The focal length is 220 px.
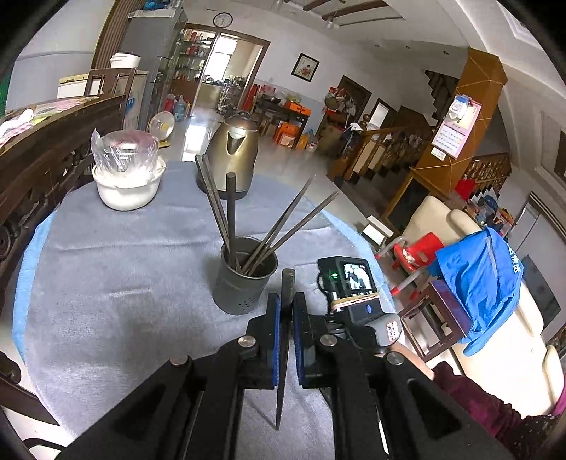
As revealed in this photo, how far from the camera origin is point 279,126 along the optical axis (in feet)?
12.53

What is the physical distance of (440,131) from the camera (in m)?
1.54

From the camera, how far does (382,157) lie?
304.8 cm

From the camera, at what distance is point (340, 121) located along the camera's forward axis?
14.696 feet

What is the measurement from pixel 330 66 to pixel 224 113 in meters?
2.58

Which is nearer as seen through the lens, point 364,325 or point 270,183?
point 364,325

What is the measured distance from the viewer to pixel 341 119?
4451mm

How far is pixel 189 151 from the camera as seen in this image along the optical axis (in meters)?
2.21

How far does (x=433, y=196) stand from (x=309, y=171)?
6.476 ft

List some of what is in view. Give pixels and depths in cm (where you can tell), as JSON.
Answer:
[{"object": "grey tablecloth", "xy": [116, 275], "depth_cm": 27.3}, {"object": "metal kettle", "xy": [234, 155], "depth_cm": 49.5}, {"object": "covered white bowl", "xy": [125, 177], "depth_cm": 32.5}, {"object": "utensil holder", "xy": [244, 282], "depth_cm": 26.2}, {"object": "dark chopstick", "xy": [285, 328]}]

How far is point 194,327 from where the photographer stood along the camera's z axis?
0.28 meters

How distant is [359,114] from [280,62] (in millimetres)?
2307

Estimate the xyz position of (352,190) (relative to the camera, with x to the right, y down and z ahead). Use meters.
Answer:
(0.978, -0.742, 2.889)

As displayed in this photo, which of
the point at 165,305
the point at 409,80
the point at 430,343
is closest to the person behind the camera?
the point at 165,305

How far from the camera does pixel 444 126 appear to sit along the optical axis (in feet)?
4.89

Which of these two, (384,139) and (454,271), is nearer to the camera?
(454,271)

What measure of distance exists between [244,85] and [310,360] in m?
4.88

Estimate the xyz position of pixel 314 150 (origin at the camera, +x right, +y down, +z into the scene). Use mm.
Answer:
(722, -2074, 4561)
